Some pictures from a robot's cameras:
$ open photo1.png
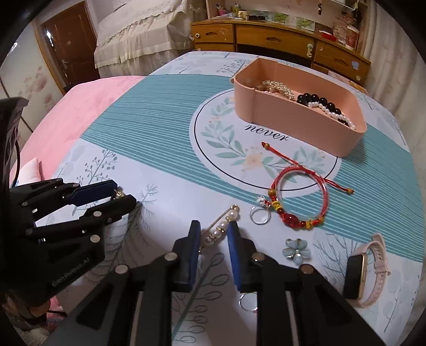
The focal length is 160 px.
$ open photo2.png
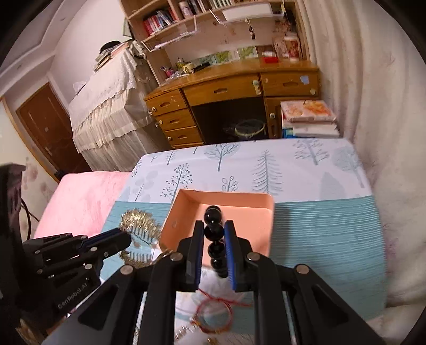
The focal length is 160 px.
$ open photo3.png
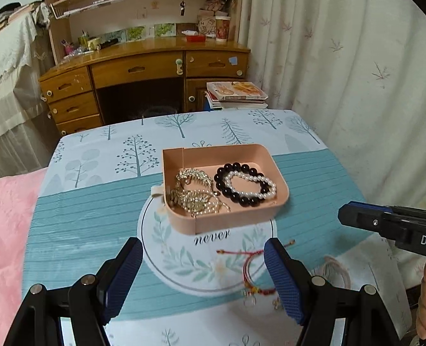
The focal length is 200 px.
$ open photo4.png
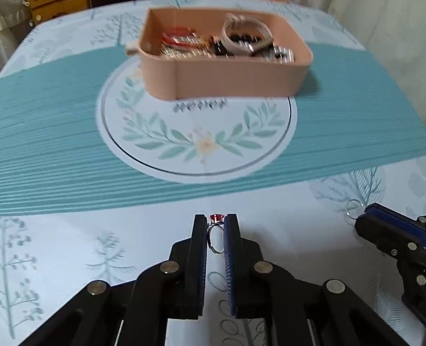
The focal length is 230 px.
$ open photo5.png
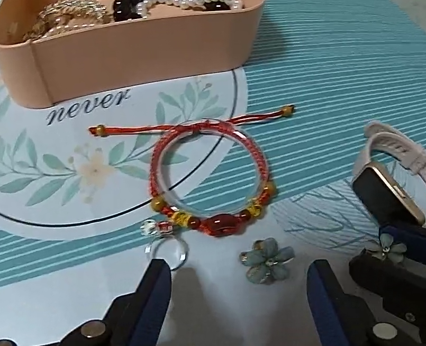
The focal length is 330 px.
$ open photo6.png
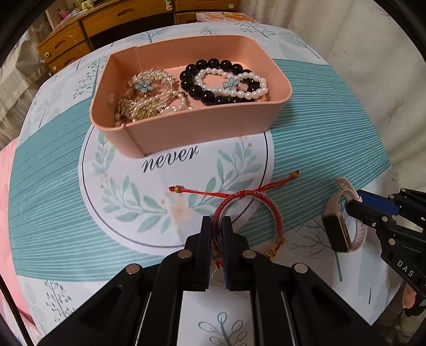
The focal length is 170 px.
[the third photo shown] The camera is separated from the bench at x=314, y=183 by 35.0 centimeters.
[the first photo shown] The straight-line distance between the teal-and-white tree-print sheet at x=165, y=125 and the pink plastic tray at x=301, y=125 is 17.3 centimeters.
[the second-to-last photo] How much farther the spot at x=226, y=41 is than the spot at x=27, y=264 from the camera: 5.5 centimeters.
